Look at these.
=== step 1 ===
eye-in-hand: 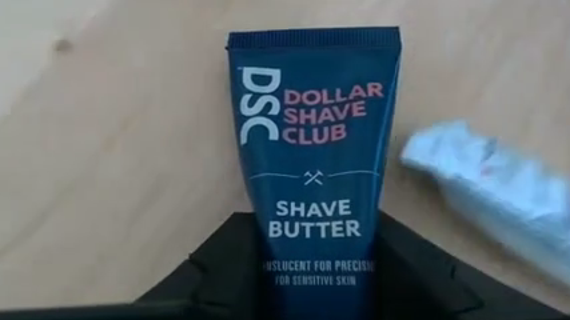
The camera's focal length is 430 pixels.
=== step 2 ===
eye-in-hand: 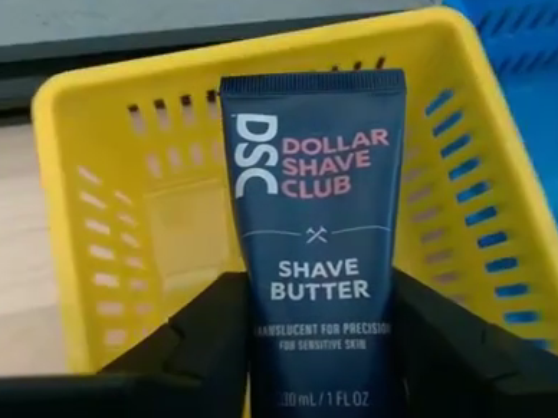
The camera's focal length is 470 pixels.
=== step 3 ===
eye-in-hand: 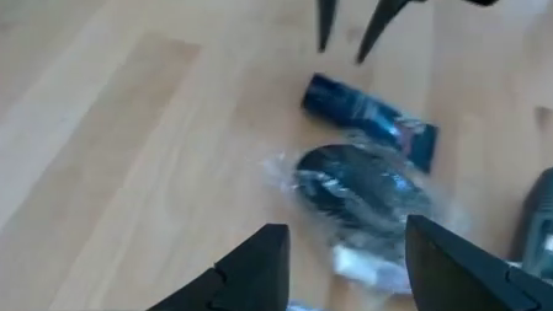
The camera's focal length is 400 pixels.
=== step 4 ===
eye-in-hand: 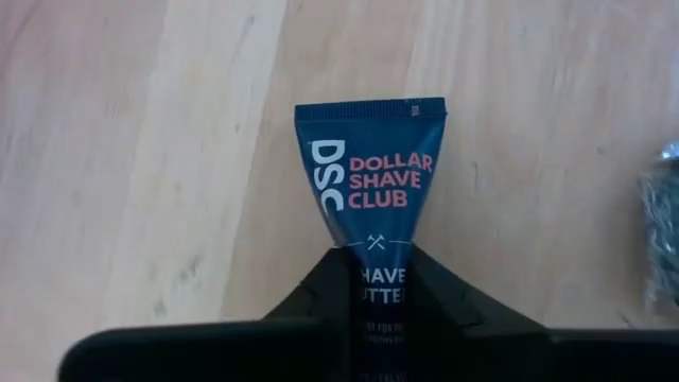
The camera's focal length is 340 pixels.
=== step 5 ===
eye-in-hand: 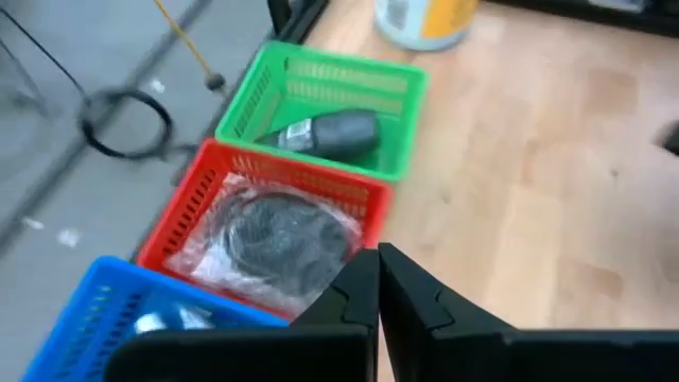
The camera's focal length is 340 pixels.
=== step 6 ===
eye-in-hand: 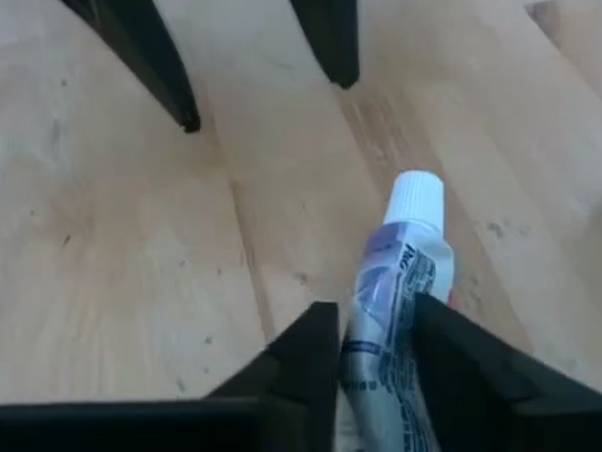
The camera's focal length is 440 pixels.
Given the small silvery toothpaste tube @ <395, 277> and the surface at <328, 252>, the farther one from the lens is the surface at <328, 252>.
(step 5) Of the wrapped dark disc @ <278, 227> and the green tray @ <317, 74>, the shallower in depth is the wrapped dark disc.
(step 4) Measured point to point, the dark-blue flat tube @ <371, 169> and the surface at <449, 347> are 44 mm apart.
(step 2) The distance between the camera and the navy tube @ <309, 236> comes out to 85 mm.
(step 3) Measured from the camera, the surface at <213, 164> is 272 mm away.
